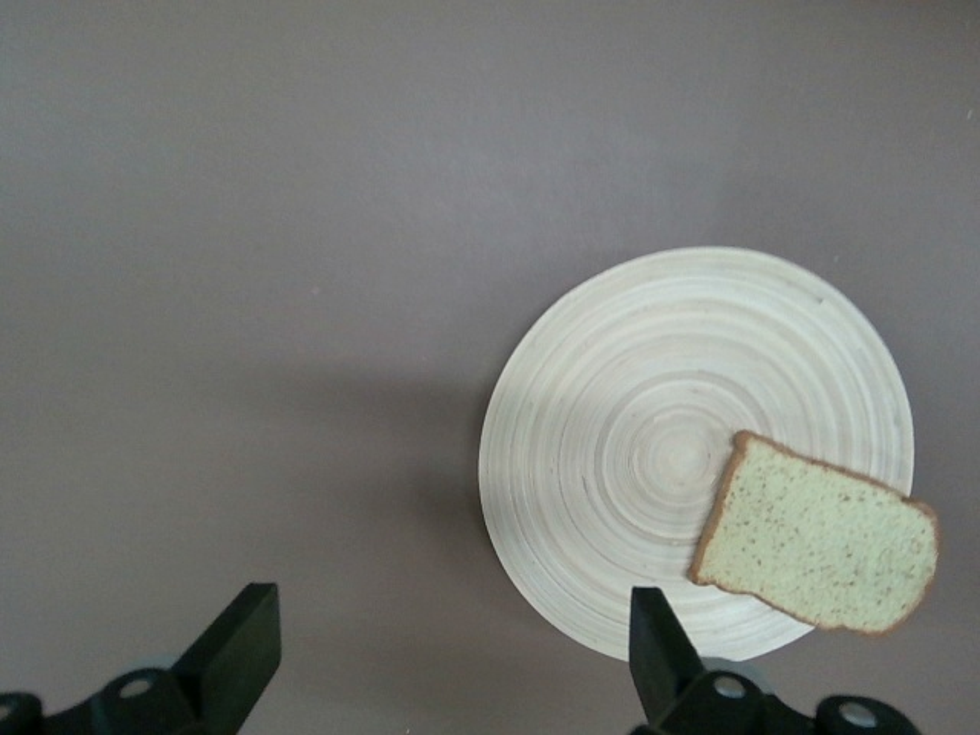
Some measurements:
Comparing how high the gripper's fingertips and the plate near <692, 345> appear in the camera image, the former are lower.
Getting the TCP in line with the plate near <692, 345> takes 15 centimeters to the right and 6 centimeters up.
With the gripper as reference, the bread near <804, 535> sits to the right.
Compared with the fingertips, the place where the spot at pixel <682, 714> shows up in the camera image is lower.
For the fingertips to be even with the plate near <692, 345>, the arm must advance 25 centimeters.
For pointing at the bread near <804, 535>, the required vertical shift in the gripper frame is down.
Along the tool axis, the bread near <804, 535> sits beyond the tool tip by 23 centimeters.
